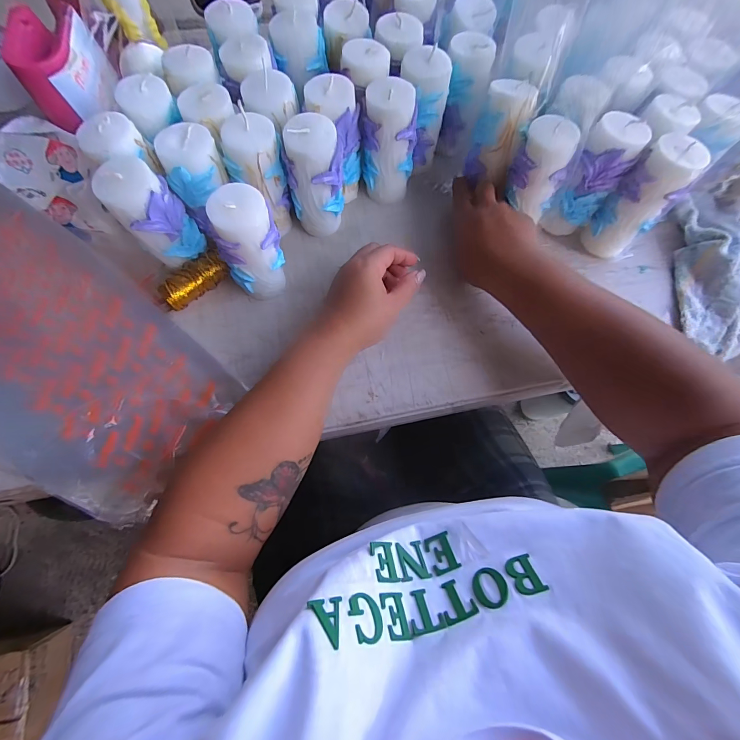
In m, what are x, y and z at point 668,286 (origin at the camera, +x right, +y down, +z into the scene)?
(0.331, -0.092, 0.397)

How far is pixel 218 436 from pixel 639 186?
0.43m

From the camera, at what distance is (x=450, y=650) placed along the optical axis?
0.17 m

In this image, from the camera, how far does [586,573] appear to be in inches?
7.55

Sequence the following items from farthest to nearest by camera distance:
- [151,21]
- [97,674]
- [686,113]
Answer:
[151,21] > [686,113] > [97,674]

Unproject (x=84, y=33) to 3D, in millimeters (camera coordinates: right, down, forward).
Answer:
(-291, -343, 364)

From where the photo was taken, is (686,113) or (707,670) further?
(686,113)

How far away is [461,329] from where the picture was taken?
1.215ft

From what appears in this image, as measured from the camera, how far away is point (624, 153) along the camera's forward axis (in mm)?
318

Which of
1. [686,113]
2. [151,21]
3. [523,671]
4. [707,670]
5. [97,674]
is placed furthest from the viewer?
[151,21]

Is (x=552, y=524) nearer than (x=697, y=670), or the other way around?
(x=697, y=670)

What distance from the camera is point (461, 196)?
1.273 ft

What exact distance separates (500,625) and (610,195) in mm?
398

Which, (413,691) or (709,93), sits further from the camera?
(709,93)

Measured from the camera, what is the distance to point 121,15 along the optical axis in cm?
38.0

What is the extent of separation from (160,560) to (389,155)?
0.40m

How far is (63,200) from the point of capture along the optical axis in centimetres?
36.6

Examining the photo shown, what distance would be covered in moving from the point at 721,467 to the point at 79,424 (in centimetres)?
49.2

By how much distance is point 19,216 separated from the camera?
350 mm

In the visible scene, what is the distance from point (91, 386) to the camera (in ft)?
1.09

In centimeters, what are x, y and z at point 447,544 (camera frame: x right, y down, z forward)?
(5.0, 11.2, 22.8)

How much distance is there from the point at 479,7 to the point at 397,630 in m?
0.56

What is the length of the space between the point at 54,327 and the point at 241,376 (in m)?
0.18
